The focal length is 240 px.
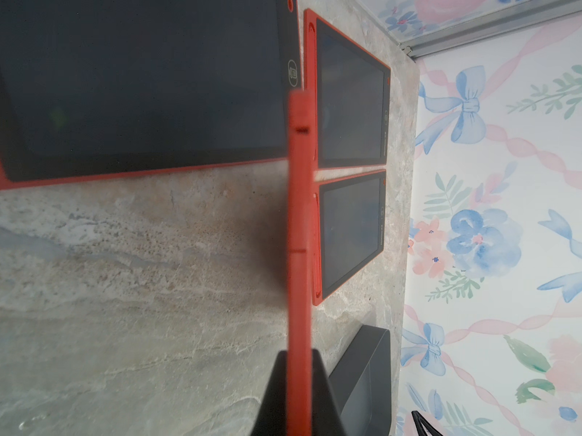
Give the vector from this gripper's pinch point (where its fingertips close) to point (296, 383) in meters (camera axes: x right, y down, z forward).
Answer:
(-0.001, -0.017, -0.039)

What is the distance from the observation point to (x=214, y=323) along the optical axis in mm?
198

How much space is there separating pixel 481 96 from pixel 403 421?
0.857 m

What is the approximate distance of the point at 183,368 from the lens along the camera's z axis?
18.2 cm

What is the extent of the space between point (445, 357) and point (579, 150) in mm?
514

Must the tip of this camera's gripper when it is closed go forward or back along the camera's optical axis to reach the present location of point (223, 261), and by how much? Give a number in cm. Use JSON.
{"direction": "forward", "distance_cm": 10.4}

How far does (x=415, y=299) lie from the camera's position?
65.0cm

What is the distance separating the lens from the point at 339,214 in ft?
1.068

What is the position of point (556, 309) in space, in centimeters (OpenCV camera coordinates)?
(54.0, 17.4, 47.7)

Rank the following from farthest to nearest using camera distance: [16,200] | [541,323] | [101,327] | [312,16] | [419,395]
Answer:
[419,395] > [541,323] > [312,16] > [101,327] > [16,200]

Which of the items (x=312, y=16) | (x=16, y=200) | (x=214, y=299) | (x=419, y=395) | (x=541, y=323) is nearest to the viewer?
(x=16, y=200)

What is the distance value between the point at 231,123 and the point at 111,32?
0.078 m

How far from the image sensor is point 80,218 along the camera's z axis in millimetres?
130

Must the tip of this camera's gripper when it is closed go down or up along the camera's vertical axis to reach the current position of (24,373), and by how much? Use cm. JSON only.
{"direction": "down", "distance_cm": 1.8}

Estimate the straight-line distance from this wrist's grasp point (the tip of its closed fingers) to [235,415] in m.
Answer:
0.185

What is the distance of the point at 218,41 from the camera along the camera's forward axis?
0.174 metres

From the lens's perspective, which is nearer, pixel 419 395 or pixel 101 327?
pixel 101 327

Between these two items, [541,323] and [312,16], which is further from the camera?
[541,323]

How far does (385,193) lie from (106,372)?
0.427 m

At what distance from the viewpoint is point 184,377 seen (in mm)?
183

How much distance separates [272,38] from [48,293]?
0.224 m

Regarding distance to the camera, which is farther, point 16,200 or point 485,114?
point 485,114

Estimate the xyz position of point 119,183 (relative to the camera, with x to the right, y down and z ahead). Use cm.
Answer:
(-9.7, -1.8, 14.1)

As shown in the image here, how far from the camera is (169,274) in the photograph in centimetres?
16.7

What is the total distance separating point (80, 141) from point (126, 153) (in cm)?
2.0

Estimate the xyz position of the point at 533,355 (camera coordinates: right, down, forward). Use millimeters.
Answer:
(529, 280, 511)

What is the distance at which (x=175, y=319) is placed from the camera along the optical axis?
17.3 centimetres
